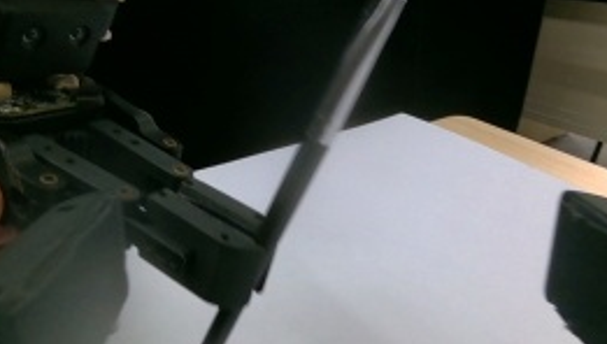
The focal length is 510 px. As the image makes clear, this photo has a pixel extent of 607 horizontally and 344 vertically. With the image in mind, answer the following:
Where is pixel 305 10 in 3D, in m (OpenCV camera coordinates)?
(0.004, -0.337, 1.059)

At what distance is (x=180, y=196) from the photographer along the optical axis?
16.0cm

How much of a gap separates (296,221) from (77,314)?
1.201ft

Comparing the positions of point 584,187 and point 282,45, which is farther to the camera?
point 282,45

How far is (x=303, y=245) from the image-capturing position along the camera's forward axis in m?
0.408

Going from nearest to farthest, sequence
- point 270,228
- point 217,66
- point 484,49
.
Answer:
point 270,228 < point 217,66 < point 484,49

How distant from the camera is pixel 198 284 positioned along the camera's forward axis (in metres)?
0.151

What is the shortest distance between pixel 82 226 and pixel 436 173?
0.459m

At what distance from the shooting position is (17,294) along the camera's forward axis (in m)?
0.061

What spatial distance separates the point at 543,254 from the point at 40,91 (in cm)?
35.2

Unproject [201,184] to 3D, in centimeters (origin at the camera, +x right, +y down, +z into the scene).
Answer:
(-3.6, 0.5, 17.7)

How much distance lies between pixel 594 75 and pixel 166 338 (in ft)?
5.245

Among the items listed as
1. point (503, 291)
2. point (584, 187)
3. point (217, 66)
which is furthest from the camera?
point (217, 66)

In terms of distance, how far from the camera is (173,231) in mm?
151

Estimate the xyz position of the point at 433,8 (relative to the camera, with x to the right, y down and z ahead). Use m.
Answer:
(0.368, -0.465, 1.447)

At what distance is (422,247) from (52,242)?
352mm

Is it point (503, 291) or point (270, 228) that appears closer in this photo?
point (270, 228)

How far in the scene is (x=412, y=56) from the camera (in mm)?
1500

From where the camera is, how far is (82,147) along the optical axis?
0.621 ft

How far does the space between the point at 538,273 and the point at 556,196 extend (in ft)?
0.397

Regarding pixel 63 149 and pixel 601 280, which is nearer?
pixel 601 280

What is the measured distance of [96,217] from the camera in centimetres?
8.2

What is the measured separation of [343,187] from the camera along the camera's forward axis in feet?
1.608
